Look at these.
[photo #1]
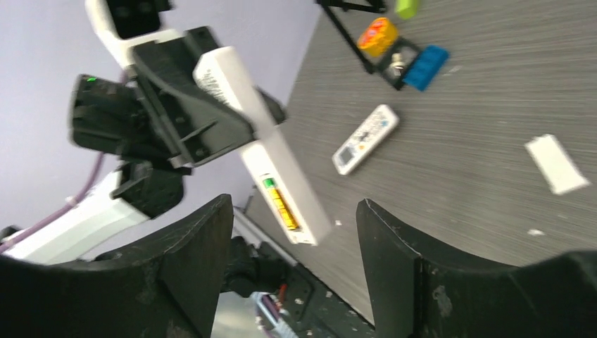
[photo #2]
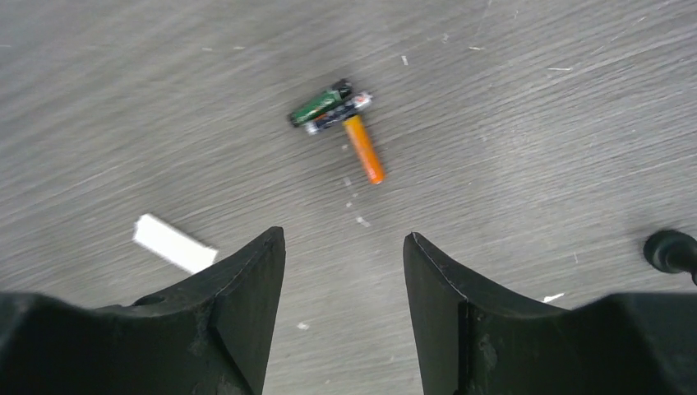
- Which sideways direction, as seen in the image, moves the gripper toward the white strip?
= left
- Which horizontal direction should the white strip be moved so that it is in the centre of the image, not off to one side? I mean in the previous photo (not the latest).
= left
